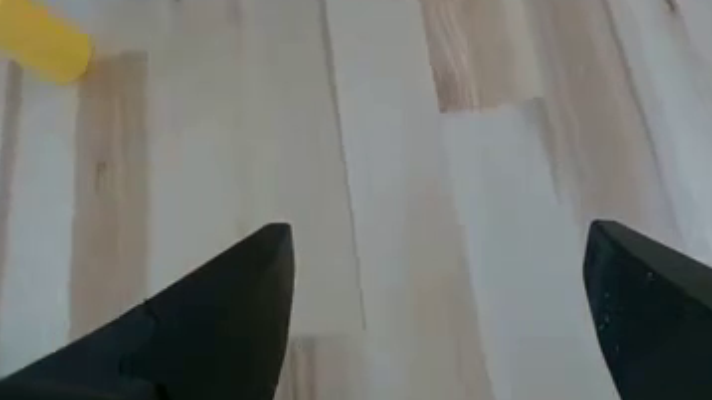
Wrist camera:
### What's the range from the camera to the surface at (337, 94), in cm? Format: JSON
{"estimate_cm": 28.7}

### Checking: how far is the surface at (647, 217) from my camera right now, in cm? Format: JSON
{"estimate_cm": 23.9}

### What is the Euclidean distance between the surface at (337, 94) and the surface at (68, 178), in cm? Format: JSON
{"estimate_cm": 13.7}

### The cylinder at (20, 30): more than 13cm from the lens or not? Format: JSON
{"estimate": true}

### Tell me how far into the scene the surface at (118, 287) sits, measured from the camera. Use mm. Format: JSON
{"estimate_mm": 290}

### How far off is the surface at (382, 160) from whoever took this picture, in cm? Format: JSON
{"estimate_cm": 27.3}

